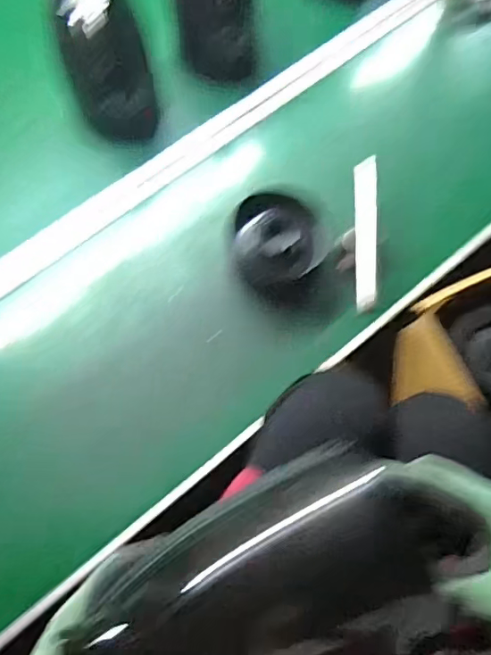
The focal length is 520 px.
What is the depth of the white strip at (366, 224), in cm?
63.1
